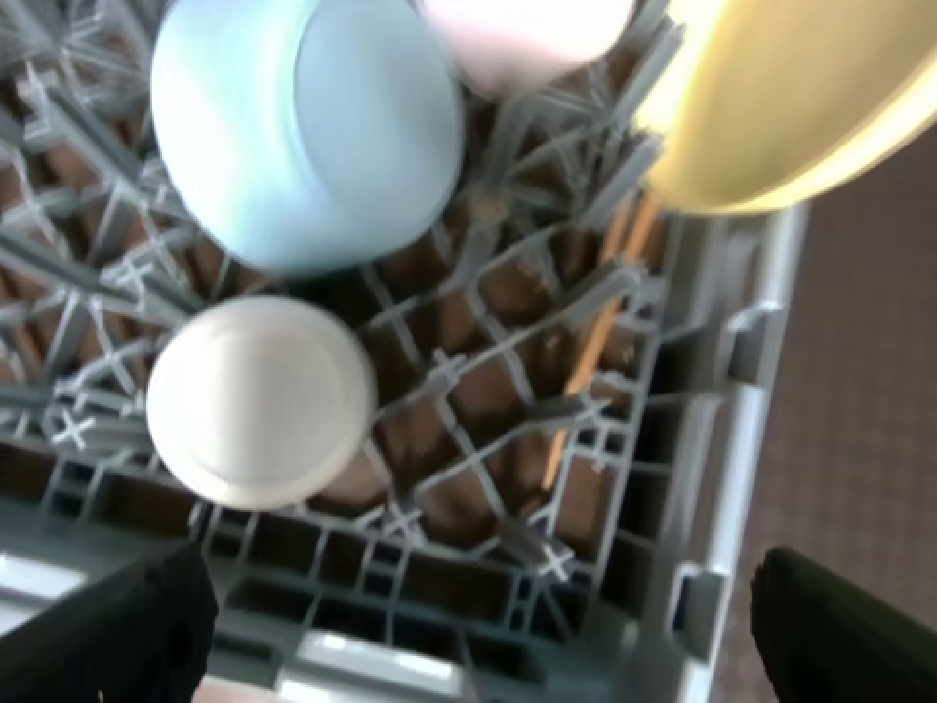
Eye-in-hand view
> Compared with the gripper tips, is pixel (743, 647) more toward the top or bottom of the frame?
Bottom
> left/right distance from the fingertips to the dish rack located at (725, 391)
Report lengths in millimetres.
Right by 90 millimetres
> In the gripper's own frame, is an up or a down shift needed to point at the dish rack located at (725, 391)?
Down
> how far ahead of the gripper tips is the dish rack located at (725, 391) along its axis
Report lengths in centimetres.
Approx. 13.5 centimetres
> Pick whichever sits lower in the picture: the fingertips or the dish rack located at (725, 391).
The fingertips
